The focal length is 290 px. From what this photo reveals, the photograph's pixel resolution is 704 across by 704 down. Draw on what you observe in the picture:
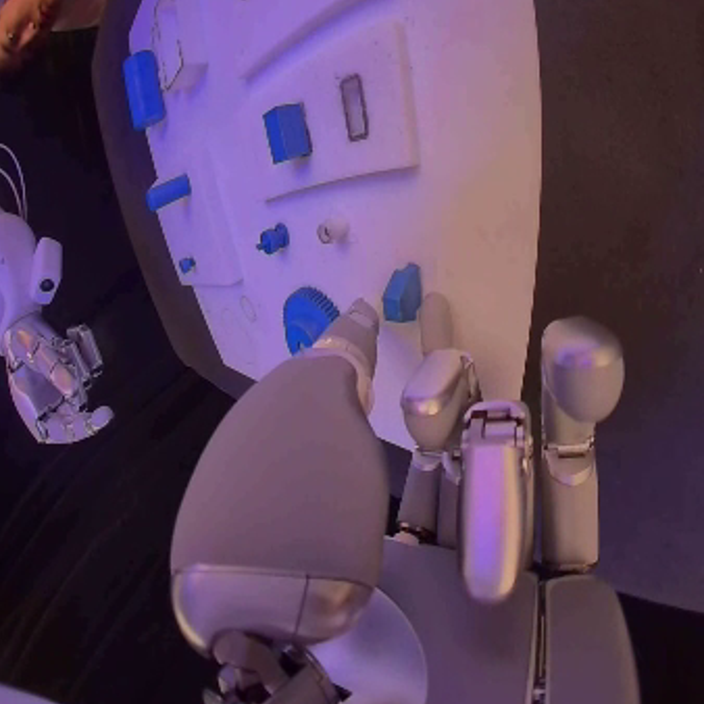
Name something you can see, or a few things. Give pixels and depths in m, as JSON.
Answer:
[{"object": "small blue peg", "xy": [400, 290], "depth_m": 0.131}]

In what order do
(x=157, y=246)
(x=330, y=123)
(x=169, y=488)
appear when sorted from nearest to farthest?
(x=330, y=123) < (x=157, y=246) < (x=169, y=488)

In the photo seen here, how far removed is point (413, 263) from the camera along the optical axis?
0.142m

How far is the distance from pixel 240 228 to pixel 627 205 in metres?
0.253

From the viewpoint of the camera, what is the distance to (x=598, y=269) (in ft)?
0.286

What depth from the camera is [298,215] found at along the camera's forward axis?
179 mm

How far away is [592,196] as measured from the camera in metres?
0.077

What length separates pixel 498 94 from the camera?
8.1 cm

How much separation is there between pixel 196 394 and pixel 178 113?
43.98 inches

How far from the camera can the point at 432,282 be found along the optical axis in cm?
14.0

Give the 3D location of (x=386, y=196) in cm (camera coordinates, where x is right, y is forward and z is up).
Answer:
(1.6, 13.3, 6.1)

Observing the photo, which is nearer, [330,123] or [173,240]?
[330,123]

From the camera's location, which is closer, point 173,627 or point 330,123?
point 330,123

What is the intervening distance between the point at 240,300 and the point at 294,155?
187 millimetres

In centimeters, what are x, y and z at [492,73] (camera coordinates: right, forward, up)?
(4.8, 7.9, 8.4)

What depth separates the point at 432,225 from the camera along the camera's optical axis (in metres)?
0.125

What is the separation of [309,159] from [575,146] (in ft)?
0.410

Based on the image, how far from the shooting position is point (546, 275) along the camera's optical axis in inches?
4.06
